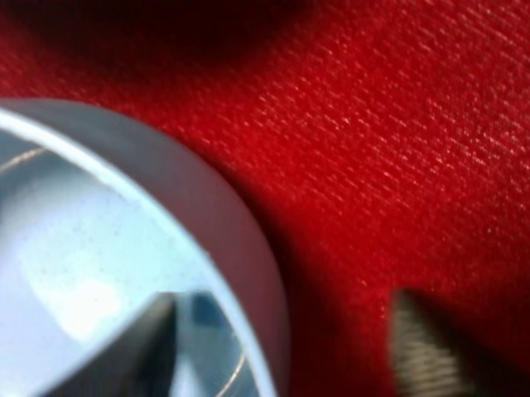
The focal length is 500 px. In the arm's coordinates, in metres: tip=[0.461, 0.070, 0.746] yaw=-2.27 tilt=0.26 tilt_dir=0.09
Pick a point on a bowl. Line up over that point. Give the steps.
Bowl: at (100, 249)
Going straight down, the gripper lands at: (281, 308)
Offset right in the image ≈ -0.047 m
Offset up in the image ≈ 0.014 m
Image right, in the arm's axes = (cos(yaw), sin(yaw)) = (cos(-2.27), sin(-2.27)) = (-0.644, -0.765)
Image up, in the arm's axes = (-sin(yaw), cos(yaw)) = (0.765, -0.644)
Move = offset right · image right + offset up · image up = -0.047 · (-0.644, -0.765) + 0.014 · (0.765, -0.644) = (0.041, 0.027) m
Goal = tip + move = (0.461, 0.070) + (0.041, 0.027) = (0.502, 0.097) m
Distance to move = √(0.041² + 0.027²) = 0.049 m
Lined up before moving (within 0.02 m)? 0.049 ≥ 0.02, so no
